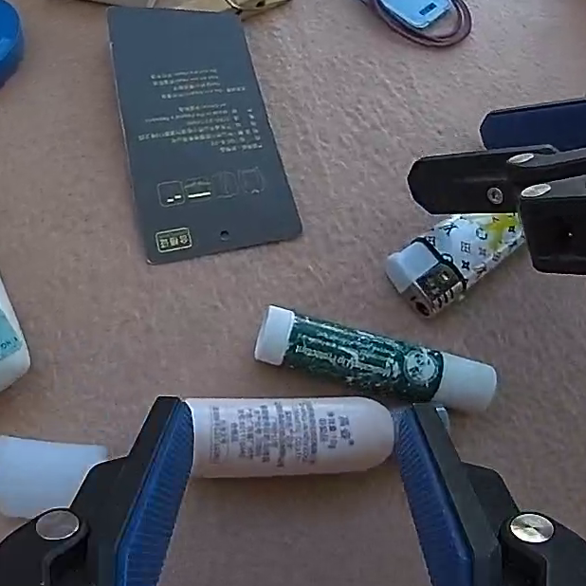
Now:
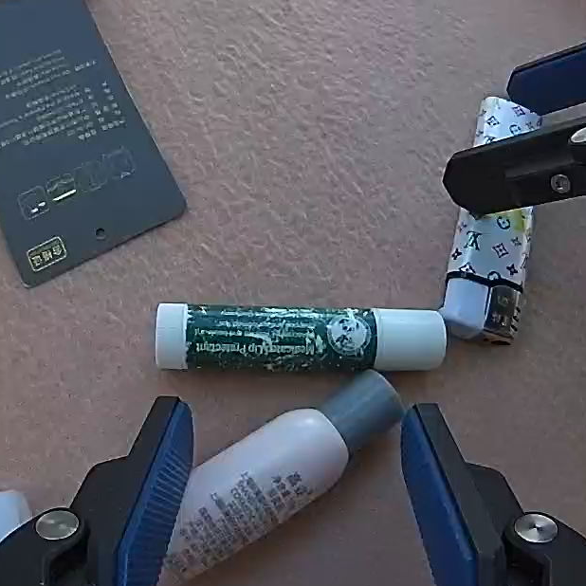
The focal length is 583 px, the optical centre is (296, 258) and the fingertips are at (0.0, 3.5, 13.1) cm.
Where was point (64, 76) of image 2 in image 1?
[216, 93]
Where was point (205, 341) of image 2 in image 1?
[304, 345]
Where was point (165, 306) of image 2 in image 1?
[275, 308]
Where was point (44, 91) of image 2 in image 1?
[196, 101]
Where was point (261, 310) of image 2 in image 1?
[353, 331]
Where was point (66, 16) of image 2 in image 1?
[226, 41]
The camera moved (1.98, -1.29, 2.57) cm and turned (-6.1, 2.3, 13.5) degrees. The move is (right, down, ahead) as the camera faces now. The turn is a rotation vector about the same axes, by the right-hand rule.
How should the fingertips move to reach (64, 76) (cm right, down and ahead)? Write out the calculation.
In image 1: (216, 93)
Lens distortion: too large to triangulate
Estimated depth ≈ 15.8 cm
Right of the camera ≈ -6.9 cm
Down from the camera ≈ -5.4 cm
Offset = (right, down, depth) − fingertips = (-6.9, -5.4, 15.8) − (0.0, 3.5, 13.1) = (-6.9, -8.9, 2.7) cm
Between the fingers? no
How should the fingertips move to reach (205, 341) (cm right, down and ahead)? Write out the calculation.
In image 1: (304, 345)
Lens distortion: small
Corrected for the turn = (304, 345) rotated by (6.1, -2.3, -13.5) degrees = (293, 281)
Disparity in x = 293 − 205 = 88 px
Pixels from centre = 293 − 296 = -3 px
Depth = (focal length × move right − pixels from centre × move ahead) ÷ disparity = (583 × 1.98 − (-3) × 2.57) ÷ 88 = (1154.34 − (-7.71)) ÷ 88 = 1162.05 ÷ 88 = 13.2 cm
Right of the camera = (x − centre x) × depth ÷ focal length = (205 − 296) × 13.2 ÷ 583 = -2.1 cm
Down from the camera = (y − centre y) × depth ÷ focal length = (341 − 258) × 13.2 ÷ 583 = 1.9 cm
Offset = (right, down, depth) − fingertips = (-2.1, 1.9, 13.2) − (0.0, 3.5, 13.1) = (-2.1, -1.6, 0.1) cm
Between the fingers? maybe
